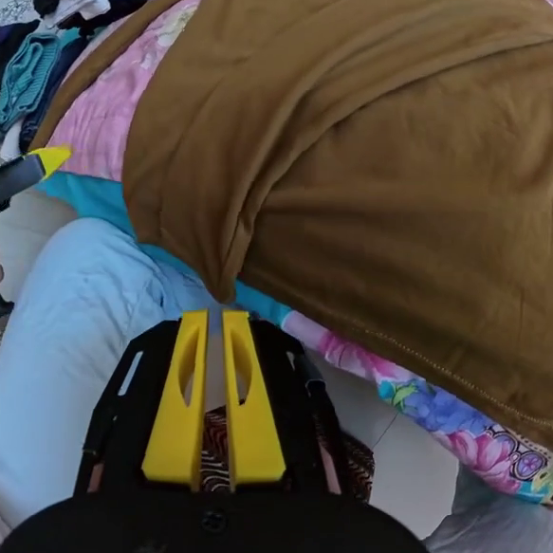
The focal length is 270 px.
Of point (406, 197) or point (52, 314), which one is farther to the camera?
point (52, 314)

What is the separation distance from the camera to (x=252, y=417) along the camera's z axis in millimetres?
67

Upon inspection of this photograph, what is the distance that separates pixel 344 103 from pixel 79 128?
1.151 ft

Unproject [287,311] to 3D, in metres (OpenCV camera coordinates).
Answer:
(0.009, 0.027, 0.210)

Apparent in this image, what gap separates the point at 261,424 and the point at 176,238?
195 mm

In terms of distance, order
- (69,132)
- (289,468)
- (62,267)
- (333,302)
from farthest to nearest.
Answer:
1. (69,132)
2. (62,267)
3. (333,302)
4. (289,468)

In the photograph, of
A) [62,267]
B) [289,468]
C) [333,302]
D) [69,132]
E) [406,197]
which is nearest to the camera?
[289,468]

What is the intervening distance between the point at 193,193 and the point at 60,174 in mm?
341

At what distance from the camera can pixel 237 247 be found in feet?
0.60

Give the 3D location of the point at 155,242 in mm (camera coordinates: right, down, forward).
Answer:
(-122, -37, 251)

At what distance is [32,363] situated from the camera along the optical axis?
16.5 centimetres

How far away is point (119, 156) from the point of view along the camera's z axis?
23.5 cm

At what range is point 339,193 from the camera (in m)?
0.14

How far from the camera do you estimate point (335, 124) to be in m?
0.14

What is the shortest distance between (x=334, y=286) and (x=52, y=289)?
26.8 cm

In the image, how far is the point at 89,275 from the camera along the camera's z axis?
23.3cm

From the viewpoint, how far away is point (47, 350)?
0.18 meters

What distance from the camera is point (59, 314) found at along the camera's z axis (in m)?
0.20

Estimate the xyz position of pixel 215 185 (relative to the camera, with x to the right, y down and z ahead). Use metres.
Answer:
(-0.041, -0.065, 0.181)

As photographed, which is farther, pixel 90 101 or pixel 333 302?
pixel 90 101

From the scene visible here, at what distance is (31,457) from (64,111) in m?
0.50

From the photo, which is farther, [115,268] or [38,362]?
[115,268]

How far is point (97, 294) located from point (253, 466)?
249 millimetres
